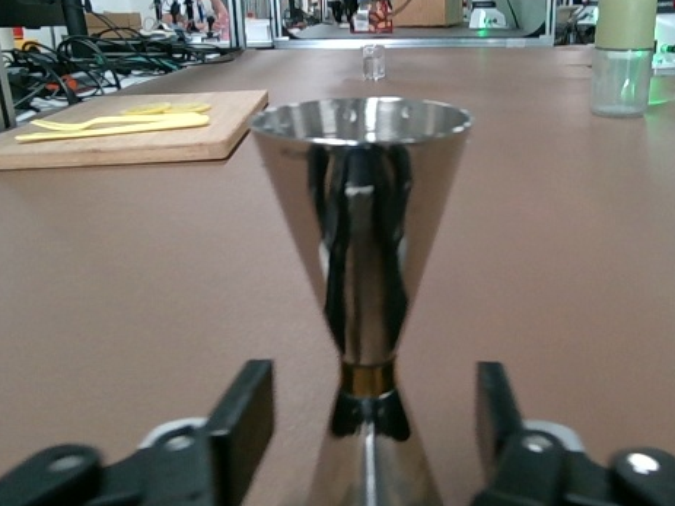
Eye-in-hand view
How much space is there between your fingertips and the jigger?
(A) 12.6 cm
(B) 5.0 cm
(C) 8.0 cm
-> (C)
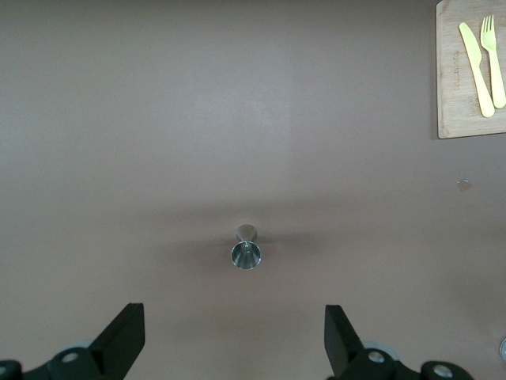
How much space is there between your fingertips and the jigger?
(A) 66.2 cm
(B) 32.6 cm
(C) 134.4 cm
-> (B)
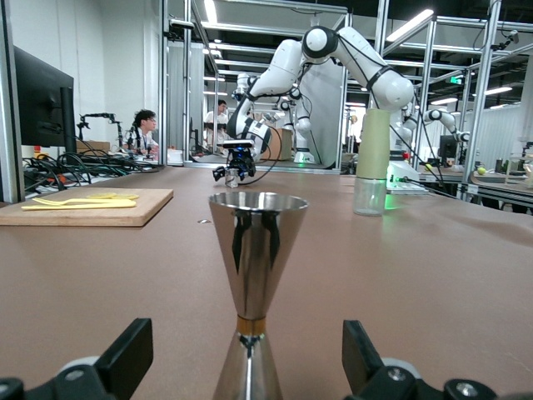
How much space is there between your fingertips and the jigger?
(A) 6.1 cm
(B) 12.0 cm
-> (A)
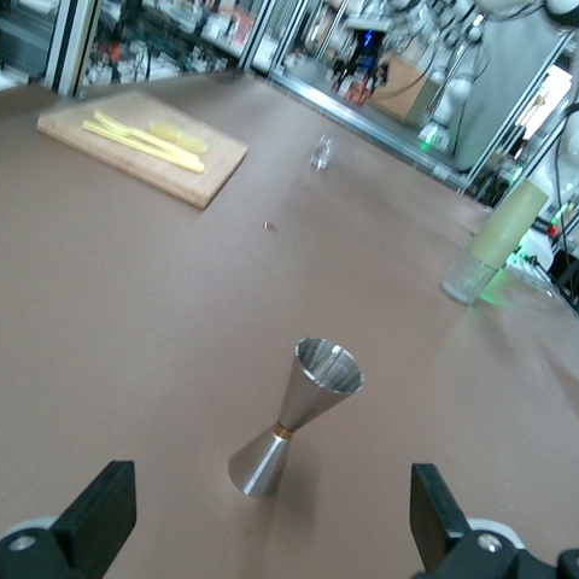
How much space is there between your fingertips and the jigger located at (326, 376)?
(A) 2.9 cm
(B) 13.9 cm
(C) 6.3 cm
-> (B)
